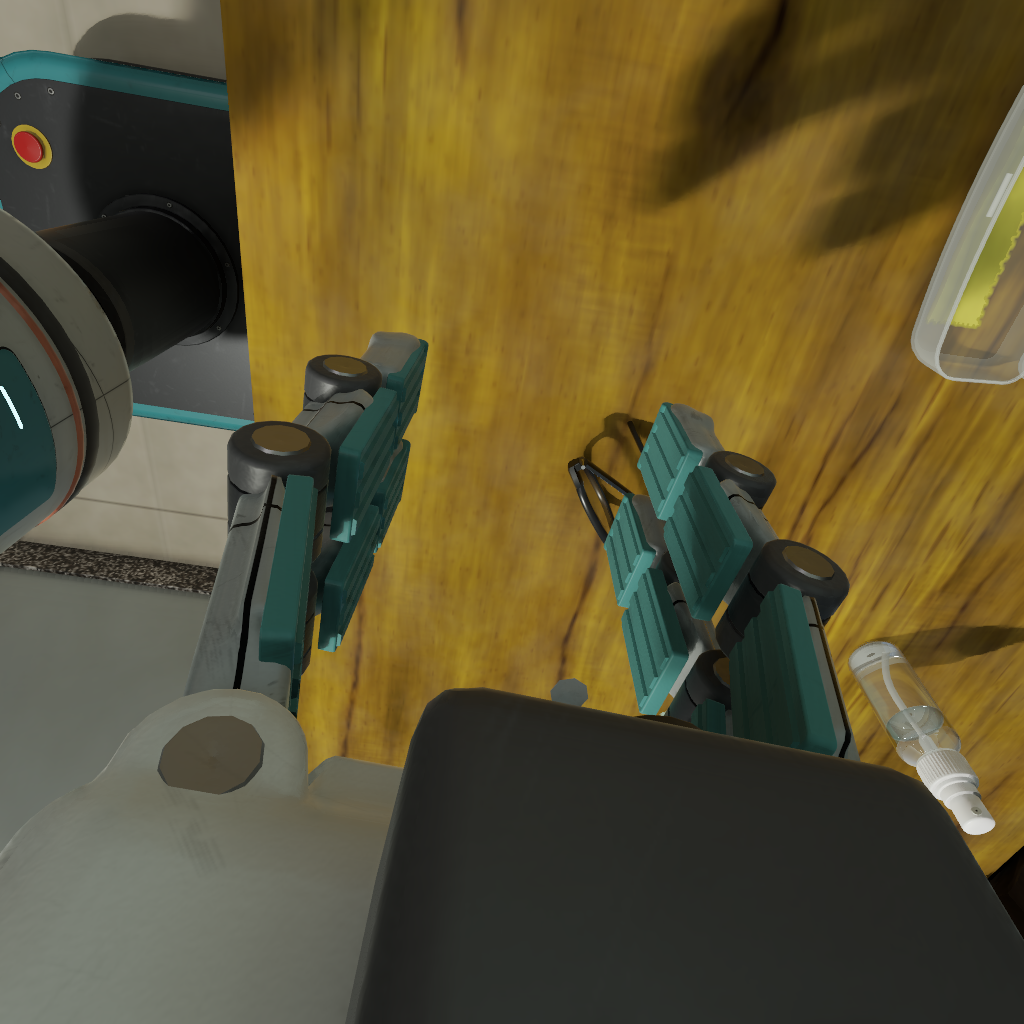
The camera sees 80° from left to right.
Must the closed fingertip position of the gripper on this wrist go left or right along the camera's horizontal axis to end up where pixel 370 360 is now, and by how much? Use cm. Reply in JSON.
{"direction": "left", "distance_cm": 3.3}

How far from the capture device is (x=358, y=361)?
125 millimetres

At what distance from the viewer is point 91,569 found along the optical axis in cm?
130.6

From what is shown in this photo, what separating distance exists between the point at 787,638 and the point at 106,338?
60.0cm

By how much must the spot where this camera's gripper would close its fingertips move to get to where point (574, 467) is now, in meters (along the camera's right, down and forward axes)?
(0.029, -0.017, 0.162)

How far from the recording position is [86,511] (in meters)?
1.301

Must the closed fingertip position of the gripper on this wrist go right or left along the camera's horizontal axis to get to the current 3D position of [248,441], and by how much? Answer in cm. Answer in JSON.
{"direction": "left", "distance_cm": 4.2}

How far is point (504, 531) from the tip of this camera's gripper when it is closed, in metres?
0.235

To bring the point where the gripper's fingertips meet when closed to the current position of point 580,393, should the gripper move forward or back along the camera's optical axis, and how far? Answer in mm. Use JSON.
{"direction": "forward", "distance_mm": 184}

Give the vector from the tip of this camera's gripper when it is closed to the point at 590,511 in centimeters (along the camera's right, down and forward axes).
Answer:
(3.8, 0.6, 16.8)

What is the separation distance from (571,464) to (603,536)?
0.144ft

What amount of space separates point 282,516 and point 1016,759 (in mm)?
620

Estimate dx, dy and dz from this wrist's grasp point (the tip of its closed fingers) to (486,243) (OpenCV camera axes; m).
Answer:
(-0.015, -0.124, 0.145)

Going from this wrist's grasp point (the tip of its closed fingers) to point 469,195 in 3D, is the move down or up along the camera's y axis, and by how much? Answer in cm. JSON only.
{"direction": "up", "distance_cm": 14.1}

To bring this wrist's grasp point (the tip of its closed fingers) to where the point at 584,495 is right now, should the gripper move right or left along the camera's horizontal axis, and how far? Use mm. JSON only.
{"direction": "right", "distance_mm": 35}

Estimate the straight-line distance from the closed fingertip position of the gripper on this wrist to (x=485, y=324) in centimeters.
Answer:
18.9

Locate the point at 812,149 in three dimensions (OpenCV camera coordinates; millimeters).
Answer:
(133, -160, 269)

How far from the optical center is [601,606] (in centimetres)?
41.4

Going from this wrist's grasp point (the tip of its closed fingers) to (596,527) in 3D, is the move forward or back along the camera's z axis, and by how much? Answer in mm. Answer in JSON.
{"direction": "forward", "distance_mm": 173}

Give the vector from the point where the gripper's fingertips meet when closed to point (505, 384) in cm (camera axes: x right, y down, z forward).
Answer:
(-0.6, -6.3, 18.2)
